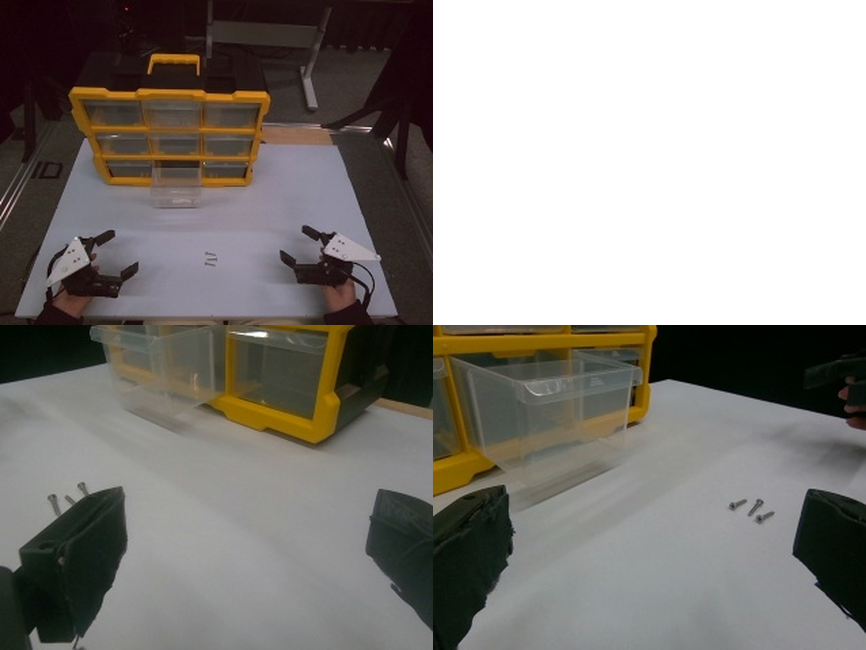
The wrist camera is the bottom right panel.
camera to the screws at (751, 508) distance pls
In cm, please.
around 27.0 centimeters
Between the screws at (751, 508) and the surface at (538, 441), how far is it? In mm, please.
around 190 millimeters
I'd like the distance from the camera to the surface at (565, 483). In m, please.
around 0.272 meters
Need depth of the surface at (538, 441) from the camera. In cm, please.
around 20.5 centimeters
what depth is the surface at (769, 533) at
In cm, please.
around 24.5 centimeters
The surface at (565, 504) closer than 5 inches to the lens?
no
